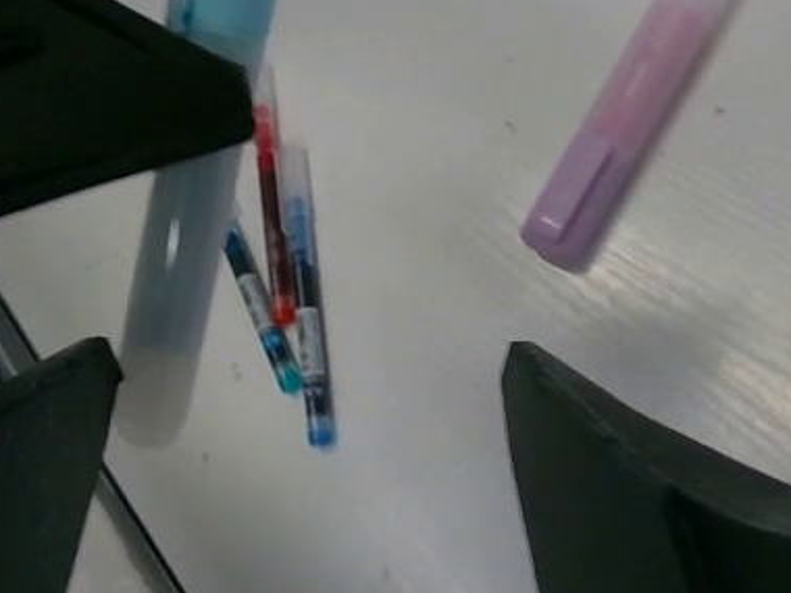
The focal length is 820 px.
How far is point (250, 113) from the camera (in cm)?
13.9
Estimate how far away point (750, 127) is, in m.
0.273
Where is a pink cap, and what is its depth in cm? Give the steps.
Position in the image: (579, 198)
Edge pixels: (599, 93), (659, 127)
Apparent size = sqrt((659 - 599)**2 + (127 - 93)**2) = 69 px
Physical size ~ 2.5 cm
Depth = focal length * physical size / apparent size = 820 * 2.5 / 69 = 29.7 cm
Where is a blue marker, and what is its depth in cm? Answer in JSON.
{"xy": [298, 190], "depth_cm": 37.9}
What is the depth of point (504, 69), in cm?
33.6
